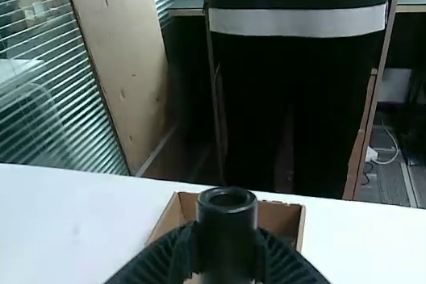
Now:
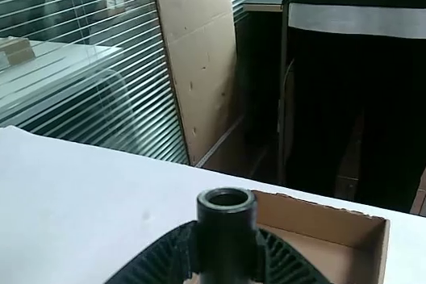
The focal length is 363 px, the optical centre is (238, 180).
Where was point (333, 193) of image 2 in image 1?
[273, 187]
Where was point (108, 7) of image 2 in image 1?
[26, 18]
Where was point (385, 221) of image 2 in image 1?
[301, 207]
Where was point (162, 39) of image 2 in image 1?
[86, 49]
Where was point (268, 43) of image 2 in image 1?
[198, 47]
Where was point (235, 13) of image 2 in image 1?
[160, 18]
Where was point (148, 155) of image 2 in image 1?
[84, 168]
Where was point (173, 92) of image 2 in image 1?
[103, 102]
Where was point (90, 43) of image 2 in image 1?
[8, 56]
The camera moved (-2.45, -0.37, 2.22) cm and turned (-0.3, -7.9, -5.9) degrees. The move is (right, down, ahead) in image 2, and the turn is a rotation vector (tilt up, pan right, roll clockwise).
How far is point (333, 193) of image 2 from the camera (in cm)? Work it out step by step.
Same point in image 1: (273, 187)
Lens distortion: small
Corrected for the turn = (273, 187) rotated by (0.3, 7.9, 5.9) degrees = (324, 191)
Disparity in x = 324 - 333 = -9 px, too small to triangulate
Depth by eye ~ 108.3 cm
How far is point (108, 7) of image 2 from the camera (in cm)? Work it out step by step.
Same point in image 1: (26, 18)
Lens distortion: small
Corrected for the turn = (26, 18) rotated by (0.3, 7.9, 5.9) degrees = (104, 9)
Disparity in x = 104 - 108 = -4 px, too small to triangulate
Depth by eye ~ 87.2 cm
